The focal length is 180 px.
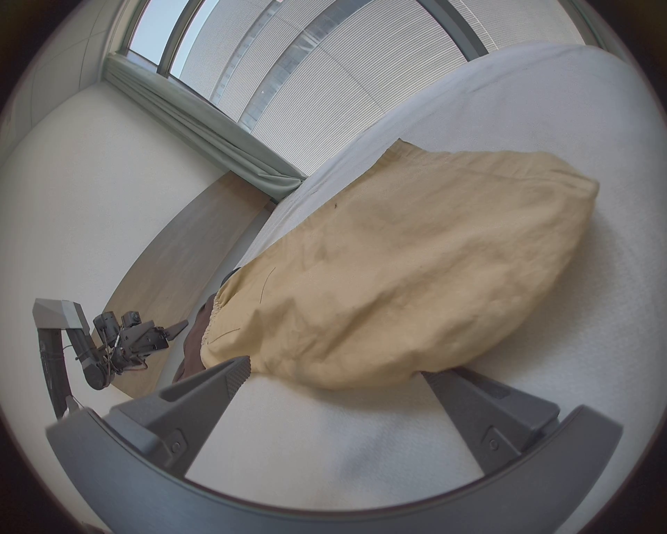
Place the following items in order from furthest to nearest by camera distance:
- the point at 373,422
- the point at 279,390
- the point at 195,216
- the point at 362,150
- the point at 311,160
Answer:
1. the point at 311,160
2. the point at 195,216
3. the point at 362,150
4. the point at 279,390
5. the point at 373,422

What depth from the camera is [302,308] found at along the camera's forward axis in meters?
0.12

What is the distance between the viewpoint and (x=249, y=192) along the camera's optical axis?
1202 millimetres

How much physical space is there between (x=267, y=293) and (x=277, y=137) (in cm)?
130.7

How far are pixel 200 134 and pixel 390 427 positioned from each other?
1.57 metres

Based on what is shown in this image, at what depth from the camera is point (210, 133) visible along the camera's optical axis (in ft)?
2.89

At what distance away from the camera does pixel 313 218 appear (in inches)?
11.11

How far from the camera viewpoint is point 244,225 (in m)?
1.11

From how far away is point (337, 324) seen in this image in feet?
0.32

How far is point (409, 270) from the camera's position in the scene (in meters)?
0.09

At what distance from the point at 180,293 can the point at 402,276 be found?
1.03 m

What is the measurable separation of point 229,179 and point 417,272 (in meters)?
1.45

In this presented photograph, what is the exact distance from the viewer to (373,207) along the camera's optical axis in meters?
0.16

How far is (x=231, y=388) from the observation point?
0.227 ft

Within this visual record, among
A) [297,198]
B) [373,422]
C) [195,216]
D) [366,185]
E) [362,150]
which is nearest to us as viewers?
[373,422]

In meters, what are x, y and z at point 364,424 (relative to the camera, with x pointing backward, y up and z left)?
(-0.072, -0.078, -0.016)

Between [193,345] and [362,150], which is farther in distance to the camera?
[362,150]

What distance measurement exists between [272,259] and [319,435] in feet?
0.88

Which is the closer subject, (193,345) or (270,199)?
(193,345)

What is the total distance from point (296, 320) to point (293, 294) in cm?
2.4

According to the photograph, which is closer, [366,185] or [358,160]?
[366,185]

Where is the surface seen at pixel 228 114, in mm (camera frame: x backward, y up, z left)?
(-934, 1095, 744)

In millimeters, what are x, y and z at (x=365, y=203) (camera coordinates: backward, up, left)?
(-177, 66, -34)
